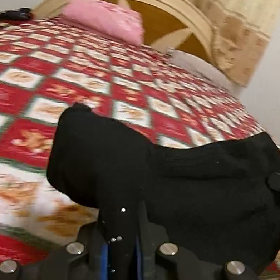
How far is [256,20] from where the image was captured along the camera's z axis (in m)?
1.635

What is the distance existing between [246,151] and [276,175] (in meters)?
0.048

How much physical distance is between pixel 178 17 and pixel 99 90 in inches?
58.65

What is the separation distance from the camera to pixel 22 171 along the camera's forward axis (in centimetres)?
21.2

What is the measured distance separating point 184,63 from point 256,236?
1525 millimetres

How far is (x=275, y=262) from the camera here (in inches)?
10.05

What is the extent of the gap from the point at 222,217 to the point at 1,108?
32.2cm

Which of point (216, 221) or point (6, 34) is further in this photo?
point (6, 34)

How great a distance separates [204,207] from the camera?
17.6 cm

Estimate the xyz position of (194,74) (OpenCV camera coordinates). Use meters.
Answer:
(0.407, -0.481, 1.524)

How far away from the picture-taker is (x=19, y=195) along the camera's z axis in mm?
187

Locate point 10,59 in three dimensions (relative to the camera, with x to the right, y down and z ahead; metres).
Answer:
(-0.305, -0.197, 0.433)

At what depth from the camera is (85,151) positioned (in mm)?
116

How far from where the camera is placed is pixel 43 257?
15.1 centimetres

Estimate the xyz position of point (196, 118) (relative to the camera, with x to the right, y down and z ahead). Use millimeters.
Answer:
(167, -65, 635)

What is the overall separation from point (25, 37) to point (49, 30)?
28.3 cm

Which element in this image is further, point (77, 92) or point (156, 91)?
point (156, 91)

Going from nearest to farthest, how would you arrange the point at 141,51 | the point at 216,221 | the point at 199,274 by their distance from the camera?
the point at 199,274, the point at 216,221, the point at 141,51

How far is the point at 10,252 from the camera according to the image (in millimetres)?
138

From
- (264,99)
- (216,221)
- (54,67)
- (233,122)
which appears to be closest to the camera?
(216,221)

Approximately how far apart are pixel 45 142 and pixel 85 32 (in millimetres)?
1143

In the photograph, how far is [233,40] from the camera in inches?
68.47
